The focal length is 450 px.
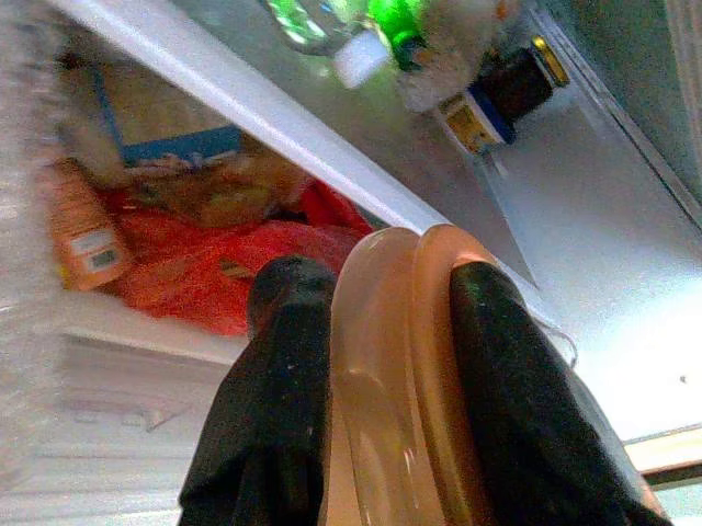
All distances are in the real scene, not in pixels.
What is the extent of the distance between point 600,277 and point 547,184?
11.7cm

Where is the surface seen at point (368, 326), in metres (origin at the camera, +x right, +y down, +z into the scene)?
(0.001, 0.010, 0.076)

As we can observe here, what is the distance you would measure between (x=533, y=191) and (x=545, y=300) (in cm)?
12.6

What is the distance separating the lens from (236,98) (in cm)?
17.2

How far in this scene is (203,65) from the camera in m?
0.161

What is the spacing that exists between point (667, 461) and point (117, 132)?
1.589 feet

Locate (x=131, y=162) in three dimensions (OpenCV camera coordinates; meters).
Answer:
(-0.148, -0.066, 0.287)

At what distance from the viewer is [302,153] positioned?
0.201m

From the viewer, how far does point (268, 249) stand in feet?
1.061

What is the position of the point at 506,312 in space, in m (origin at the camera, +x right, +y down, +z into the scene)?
(0.022, 0.007, 0.068)

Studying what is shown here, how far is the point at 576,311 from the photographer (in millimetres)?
443

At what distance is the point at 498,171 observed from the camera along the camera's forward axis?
1.731 feet

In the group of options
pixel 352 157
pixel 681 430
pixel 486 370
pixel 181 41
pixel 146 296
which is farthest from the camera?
pixel 681 430

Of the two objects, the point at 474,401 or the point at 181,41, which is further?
the point at 181,41

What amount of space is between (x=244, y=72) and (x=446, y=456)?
166 millimetres

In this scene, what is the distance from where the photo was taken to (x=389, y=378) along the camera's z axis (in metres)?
0.070

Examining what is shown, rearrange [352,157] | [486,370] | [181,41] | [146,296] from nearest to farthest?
1. [486,370]
2. [181,41]
3. [352,157]
4. [146,296]

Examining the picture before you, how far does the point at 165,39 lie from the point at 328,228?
199mm

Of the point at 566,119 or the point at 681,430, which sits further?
the point at 566,119

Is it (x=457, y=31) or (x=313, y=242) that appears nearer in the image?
(x=313, y=242)

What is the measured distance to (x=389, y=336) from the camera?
0.244 ft

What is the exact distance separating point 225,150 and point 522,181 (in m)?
0.342

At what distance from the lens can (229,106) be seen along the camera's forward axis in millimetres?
173
